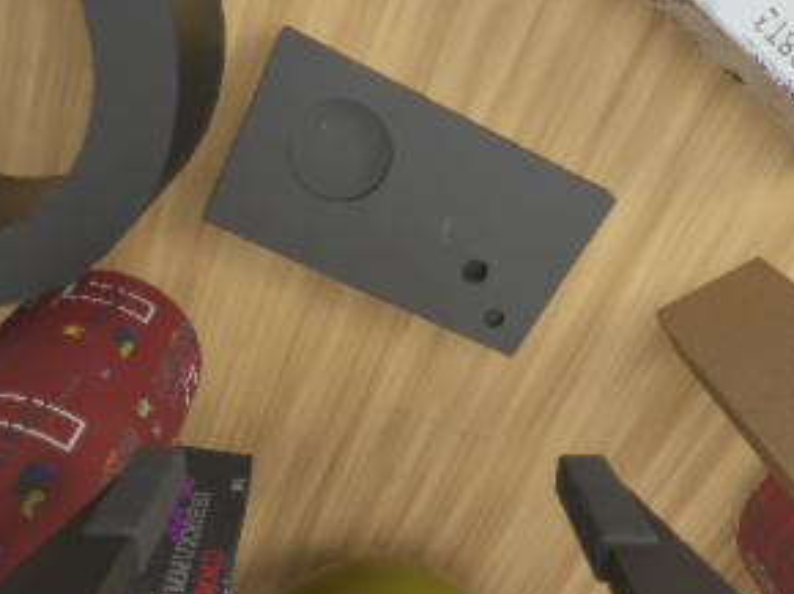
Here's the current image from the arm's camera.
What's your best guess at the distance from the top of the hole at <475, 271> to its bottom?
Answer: 0.8 centimeters
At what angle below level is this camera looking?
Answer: 64°
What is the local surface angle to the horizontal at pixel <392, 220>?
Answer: 0°
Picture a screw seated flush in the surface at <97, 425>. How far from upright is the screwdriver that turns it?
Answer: 90°
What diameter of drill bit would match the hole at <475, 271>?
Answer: 0.7 centimeters
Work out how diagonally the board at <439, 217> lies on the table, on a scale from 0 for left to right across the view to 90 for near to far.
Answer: 27°
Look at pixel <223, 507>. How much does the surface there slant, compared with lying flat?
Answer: 90°
